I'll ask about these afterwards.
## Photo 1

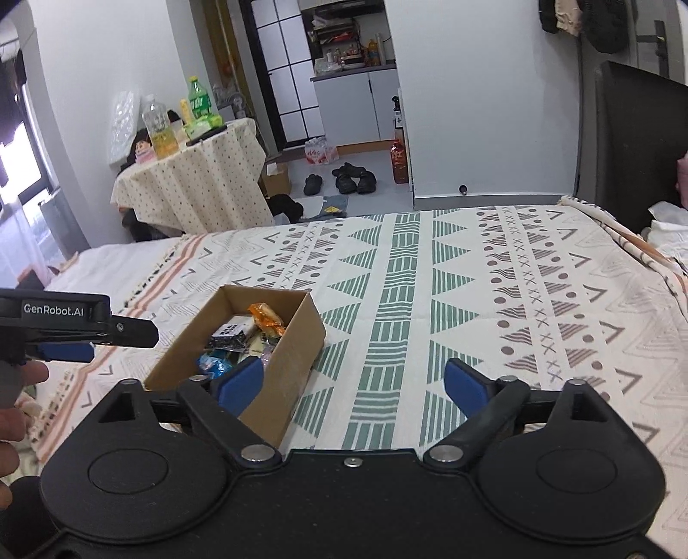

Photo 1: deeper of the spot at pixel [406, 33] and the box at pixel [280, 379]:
the spot at pixel [406, 33]
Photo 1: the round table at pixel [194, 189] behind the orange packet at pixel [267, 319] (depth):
0.57 metres
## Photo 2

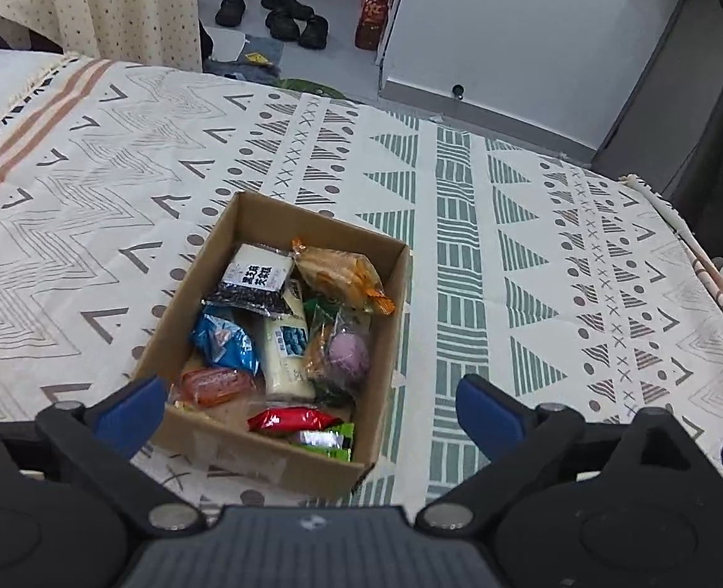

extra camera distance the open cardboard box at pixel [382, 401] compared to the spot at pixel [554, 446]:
0.21 metres
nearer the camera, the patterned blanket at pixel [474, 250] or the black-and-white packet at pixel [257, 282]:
the black-and-white packet
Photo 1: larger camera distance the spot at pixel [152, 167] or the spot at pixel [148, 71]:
the spot at pixel [148, 71]
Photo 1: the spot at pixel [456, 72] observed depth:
1.23 metres
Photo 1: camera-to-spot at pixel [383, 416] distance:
0.35 metres
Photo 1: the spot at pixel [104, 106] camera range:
1.25 metres
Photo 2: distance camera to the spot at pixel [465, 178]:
0.65 metres
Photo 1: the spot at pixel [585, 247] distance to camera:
0.48 metres
